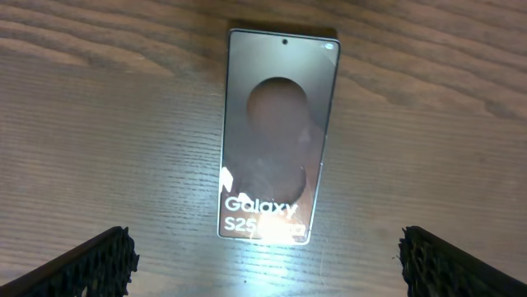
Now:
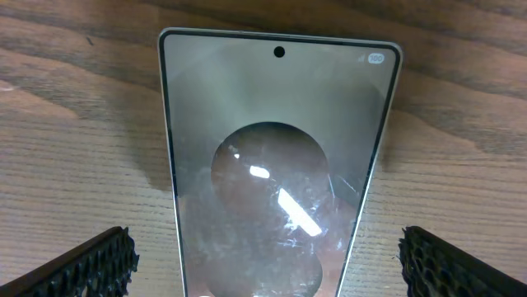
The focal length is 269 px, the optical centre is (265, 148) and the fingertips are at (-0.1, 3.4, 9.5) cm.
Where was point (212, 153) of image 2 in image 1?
[247, 95]
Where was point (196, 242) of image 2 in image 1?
[233, 153]
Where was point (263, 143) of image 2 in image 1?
[275, 88]
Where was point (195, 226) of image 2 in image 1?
[233, 144]
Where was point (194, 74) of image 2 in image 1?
[243, 52]
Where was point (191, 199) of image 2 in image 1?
[233, 125]
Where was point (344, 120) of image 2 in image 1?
[315, 80]
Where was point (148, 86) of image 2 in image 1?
[216, 59]
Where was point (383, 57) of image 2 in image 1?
[332, 46]
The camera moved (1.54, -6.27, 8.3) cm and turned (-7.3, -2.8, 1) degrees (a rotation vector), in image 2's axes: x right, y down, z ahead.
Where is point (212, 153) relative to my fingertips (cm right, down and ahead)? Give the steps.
In image 1: (247, 95)
Lens distortion: small
With the camera's turn undone = (247, 95) rotated by (7.3, 2.8, -1) degrees = (259, 59)
Shift in y = 59 - 153 = -94 px
Pixels from centre = 59 - 148 = -89 px
Depth = (focal length × move down - pixels from centre × move ahead) / shift = (269 × (-6.27) - (-89) × 8.3) / (-94) = (-1686.63 - (-738.7)) / (-94) = -947.93 / (-94) = 10.1 cm
Right of the camera = (x - centre x) × depth / focal length = (212 - 265) × 10.1 / 269 = -2.0 cm
Down from the camera = (y - centre y) × depth / focal length = (153 - 148) × 10.1 / 269 = 0.2 cm
From the fingertips = (right, down, depth) - fingertips = (-2.0, 0.2, 10.1) - (-0.1, 3.4, 9.5) = (-1.9, -3.2, 0.6) cm
Would closing now pinch that exact spot? no
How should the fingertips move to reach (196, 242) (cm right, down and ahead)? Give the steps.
In image 1: (233, 153)
Lens distortion: small
With the camera's turn undone = (233, 153) rotated by (7.3, 2.8, -1) degrees = (246, 119)
Shift in y = 119 - 242 = -123 px
Pixels from centre = 119 - 148 = -29 px
Depth = (focal length × move down - pixels from centre × move ahead) / shift = (269 × (-6.27) - (-29) × 8.3) / (-123) = (-1686.63 - (-240.7)) / (-123) = -1445.93 / (-123) = 11.8 cm
Right of the camera = (x - centre x) × depth / focal length = (196 - 265) × 11.8 / 269 = -3.0 cm
Down from the camera = (y - centre y) × depth / focal length = (242 - 148) × 11.8 / 269 = 4.1 cm
From the fingertips = (right, down, depth) - fingertips = (-3.0, 4.1, 11.8) - (-0.1, 3.4, 9.5) = (-2.9, 0.7, 2.3) cm
Would closing now pinch that exact spot? no
